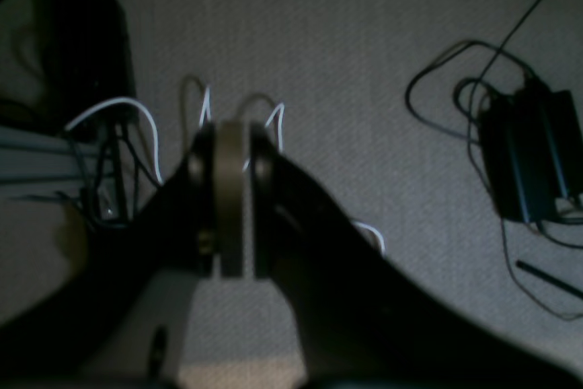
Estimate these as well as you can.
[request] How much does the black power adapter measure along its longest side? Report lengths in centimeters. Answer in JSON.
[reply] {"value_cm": 25.7}
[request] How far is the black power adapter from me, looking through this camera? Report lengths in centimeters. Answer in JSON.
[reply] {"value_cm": 70.6}
